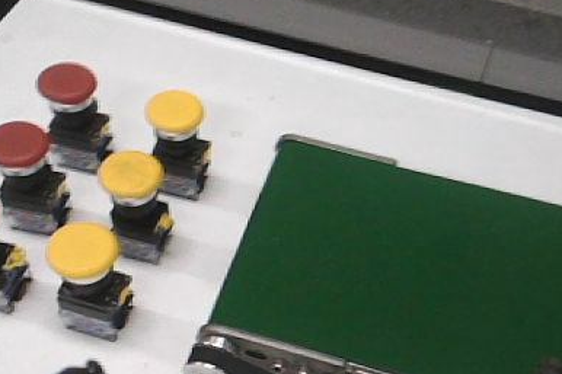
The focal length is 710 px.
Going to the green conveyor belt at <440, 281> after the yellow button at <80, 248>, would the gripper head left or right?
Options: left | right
right
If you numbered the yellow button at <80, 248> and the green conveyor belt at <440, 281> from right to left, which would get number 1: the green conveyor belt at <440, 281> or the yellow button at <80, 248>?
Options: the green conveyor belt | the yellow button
the green conveyor belt
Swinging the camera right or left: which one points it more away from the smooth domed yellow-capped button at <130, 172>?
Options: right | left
right
